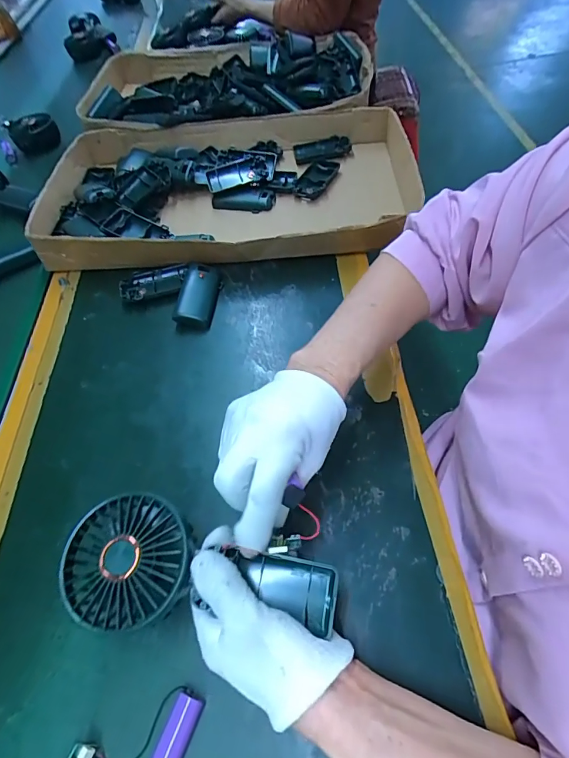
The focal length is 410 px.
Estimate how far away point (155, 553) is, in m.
0.263
